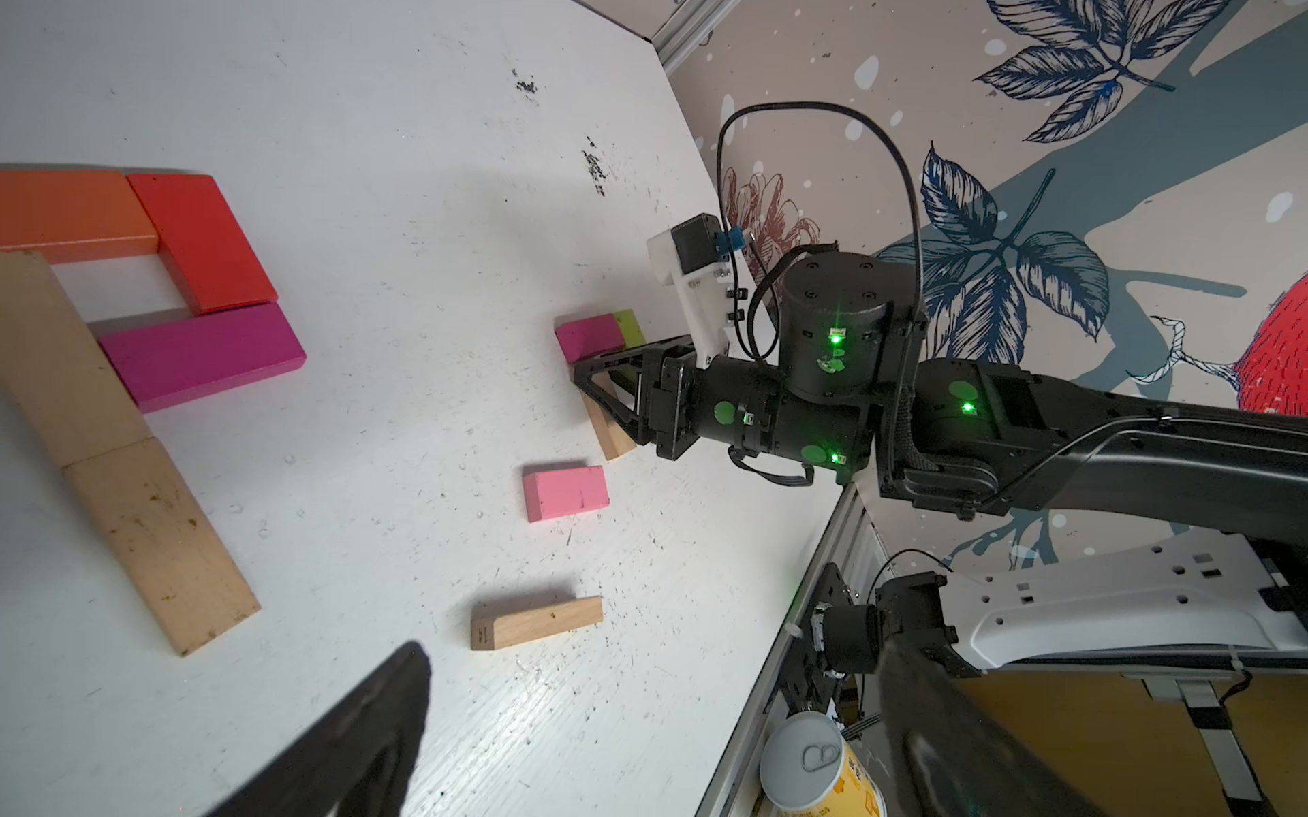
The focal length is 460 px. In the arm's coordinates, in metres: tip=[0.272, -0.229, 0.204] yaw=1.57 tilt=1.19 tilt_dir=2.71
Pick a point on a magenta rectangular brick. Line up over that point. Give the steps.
Magenta rectangular brick: at (179, 361)
Spot straight below the gripper: (347, 677)
Offset right in the picture ≈ -0.100 m
Offset up in the picture ≈ 0.105 m
Picture right, in the arm's axes = (cos(yaw), sin(yaw)) = (cos(1.57), sin(1.57)) = (0.001, 1.000)
Picture up, in the arm's axes = (-sin(yaw), cos(yaw)) = (-1.000, 0.001)
Move = offset right × picture right + offset up × picture up = -0.100 × (0.001, 1.000) + 0.105 × (-1.000, 0.001) = (-0.105, -0.100) m
Goal = tip + move = (0.272, -0.229) + (-0.105, -0.100) = (0.167, -0.329) m
Distance to move = √((-0.105)² + (-0.100)²) = 0.145 m
Already lined up (within 0.02 m)? 0.145 ≥ 0.02, so no
